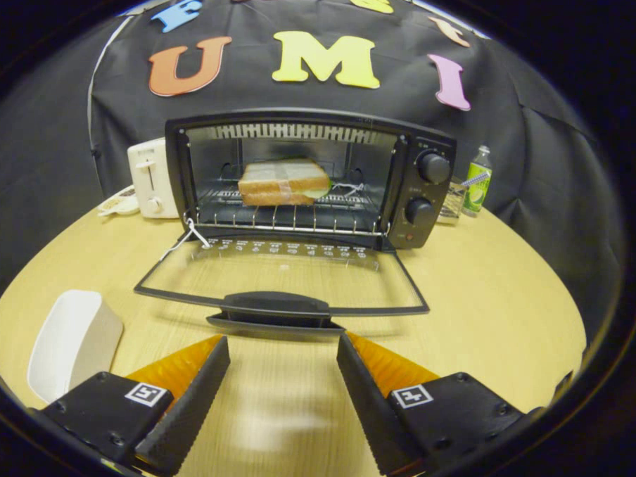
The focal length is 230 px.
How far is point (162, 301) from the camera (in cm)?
22.7
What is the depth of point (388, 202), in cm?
25.8
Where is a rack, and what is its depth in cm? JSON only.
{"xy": [282, 215], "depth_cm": 31.3}
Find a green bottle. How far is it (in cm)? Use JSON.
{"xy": [477, 181], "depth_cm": 31.3}
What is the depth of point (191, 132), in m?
0.216
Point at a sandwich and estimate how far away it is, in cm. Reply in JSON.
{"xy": [284, 182], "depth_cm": 25.1}
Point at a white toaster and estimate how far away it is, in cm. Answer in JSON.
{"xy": [150, 178], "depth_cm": 31.8}
